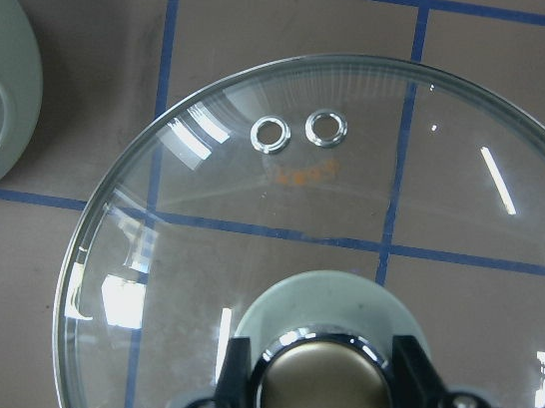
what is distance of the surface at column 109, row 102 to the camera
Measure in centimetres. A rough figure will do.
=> 45 cm
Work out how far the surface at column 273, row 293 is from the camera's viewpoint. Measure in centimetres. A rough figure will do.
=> 16 cm
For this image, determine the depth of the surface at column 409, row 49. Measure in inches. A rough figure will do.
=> 17 in
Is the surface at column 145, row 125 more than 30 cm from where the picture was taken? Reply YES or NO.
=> YES
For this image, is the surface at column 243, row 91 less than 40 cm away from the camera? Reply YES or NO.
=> YES
